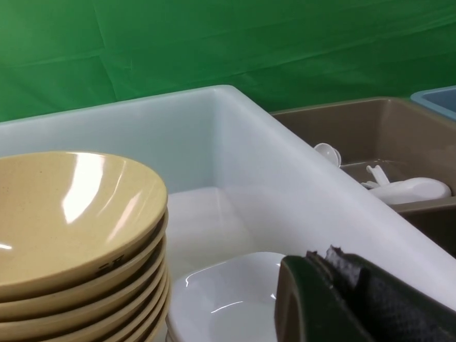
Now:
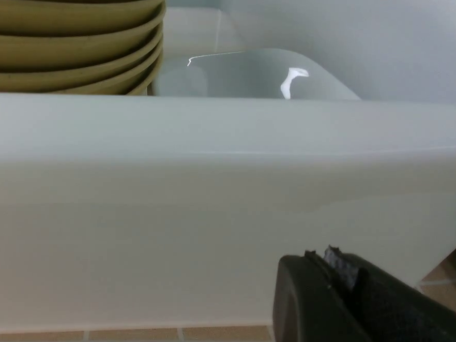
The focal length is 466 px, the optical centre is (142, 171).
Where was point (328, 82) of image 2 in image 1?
hidden
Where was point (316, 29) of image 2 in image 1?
[292, 221]
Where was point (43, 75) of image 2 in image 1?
out of view
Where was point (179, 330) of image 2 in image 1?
out of view
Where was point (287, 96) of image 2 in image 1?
hidden
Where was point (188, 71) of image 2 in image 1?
[196, 287]
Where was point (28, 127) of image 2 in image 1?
out of view
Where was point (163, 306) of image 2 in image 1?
out of view
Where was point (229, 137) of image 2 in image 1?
out of view
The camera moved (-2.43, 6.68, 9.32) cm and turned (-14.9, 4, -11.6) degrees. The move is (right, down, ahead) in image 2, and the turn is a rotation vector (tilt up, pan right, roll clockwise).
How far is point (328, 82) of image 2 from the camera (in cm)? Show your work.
Match in image 1: hidden, so can't triangulate
Estimated depth ≈ 31.5 cm
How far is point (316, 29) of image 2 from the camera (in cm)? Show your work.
Match in image 1: (292, 221)
Lens distortion: small
Corrected for the turn = (292, 221) rotated by (14.9, -4, 11.6) degrees = (256, 126)
Disparity in y = 126 − 29 = 97 px
Pixels from centre = 126 − 171 = -45 px
Depth = (focal length × move down − pixels from centre × move ahead) / disparity = (466 × 6.68 − (-45) × 9.32) / 97 = (3112.88 − (-419.4)) / 97 = 3532.28 / 97 = 36.4 cm
